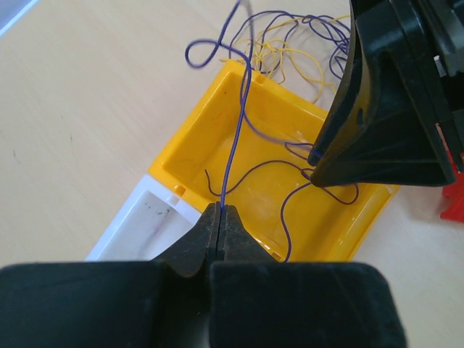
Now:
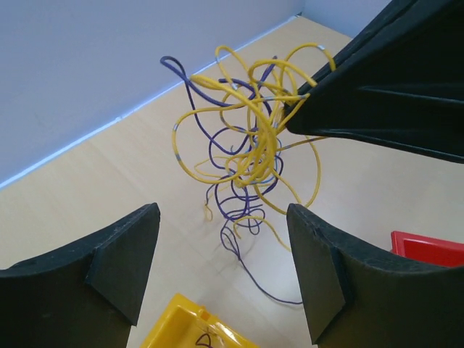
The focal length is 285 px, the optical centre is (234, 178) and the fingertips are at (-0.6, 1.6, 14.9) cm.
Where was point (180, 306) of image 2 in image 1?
[232, 73]
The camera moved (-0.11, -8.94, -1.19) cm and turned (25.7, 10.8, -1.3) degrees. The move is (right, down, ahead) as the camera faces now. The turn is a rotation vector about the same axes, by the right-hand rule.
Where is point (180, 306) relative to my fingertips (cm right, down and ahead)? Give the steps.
In image 1: (232, 73)
Lens distortion: small
Corrected for the turn = (232, 73) rotated by (-25.7, -10.8, 1.3) degrees = (179, 204)
Disparity in y = 204 - 306 = -102 px
Pixels from centre = 204 - 178 = 26 px
Depth = (focal length * move down - pixels from centre * move ahead) / disparity = (285 * (-8.94) - 26 * (-1.19)) / (-102) = (-2547.9 - (-30.94)) / (-102) = -2516.96 / (-102) = 24.7 cm
Right of the camera = (x - centre x) * depth / focal length = (180 - 234) * 24.7 / 285 = -4.7 cm
Down from the camera = (y - centre y) * depth / focal length = (306 - 178) * 24.7 / 285 = 11.1 cm
From the fingertips = (right, down, depth) - fingertips = (-4.7, 11.1, 24.7) - (-0.6, 1.6, 14.9) = (-4.1, 9.5, 9.8) cm
Is that point where the fingertips would close? no
